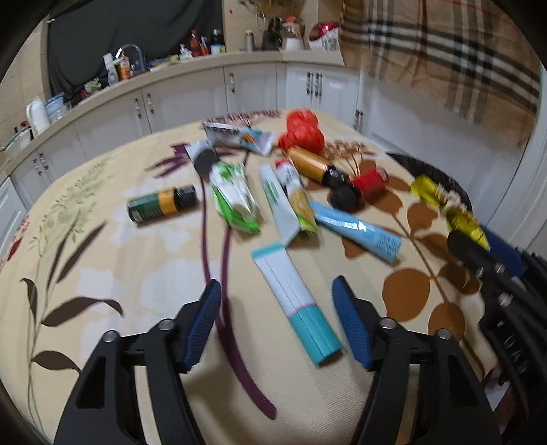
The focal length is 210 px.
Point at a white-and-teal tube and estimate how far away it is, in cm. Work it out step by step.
Position in the image: (294, 298)
Endpoints: (283, 310), (311, 294)
Apparent size = sqrt((311 - 283)^2 + (310 - 294)^2) = 32 px
Physical size ≈ 1.9 cm
Depth = focal length * physical size / apparent size = 210 * 1.9 / 32 = 12.5 cm
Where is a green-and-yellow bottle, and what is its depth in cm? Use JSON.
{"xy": [161, 204], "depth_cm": 16.9}
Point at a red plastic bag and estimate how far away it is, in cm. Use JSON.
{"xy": [303, 132], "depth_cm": 21.5}
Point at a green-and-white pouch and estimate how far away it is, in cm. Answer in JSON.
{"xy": [236, 197], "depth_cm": 15.6}
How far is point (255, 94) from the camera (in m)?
0.988
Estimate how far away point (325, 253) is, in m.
0.149
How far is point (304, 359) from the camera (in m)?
0.099
